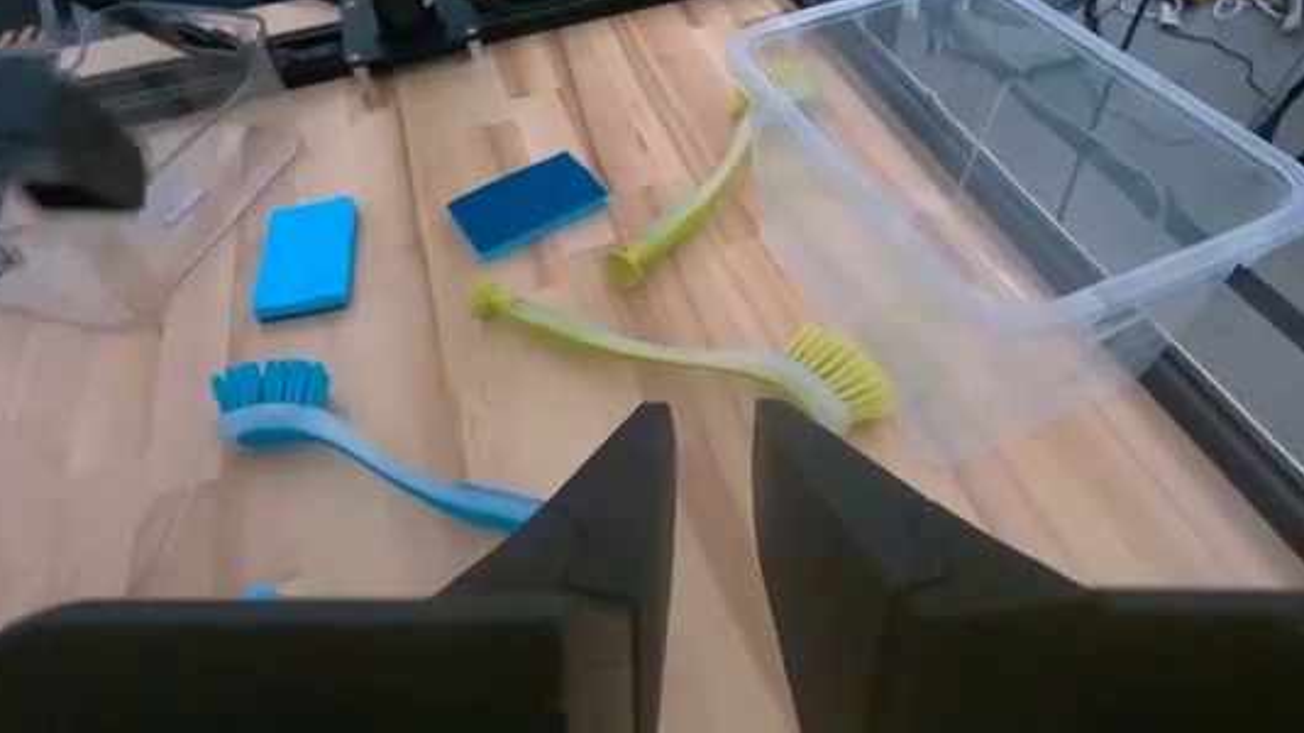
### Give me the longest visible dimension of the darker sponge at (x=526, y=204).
Around 0.106 meters.

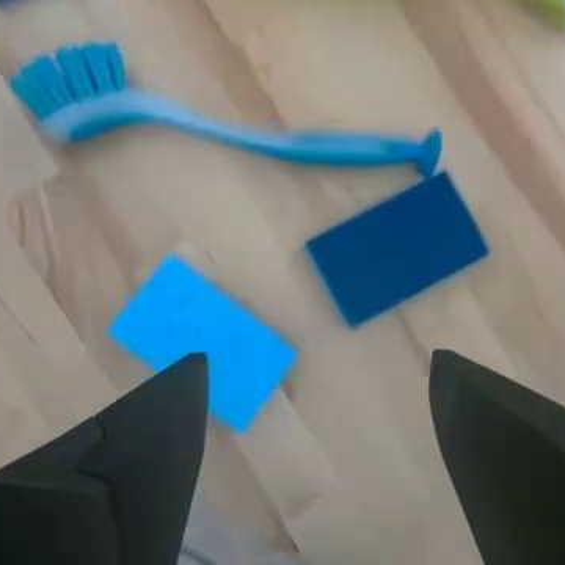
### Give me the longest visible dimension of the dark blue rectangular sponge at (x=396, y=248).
Around 0.104 meters.

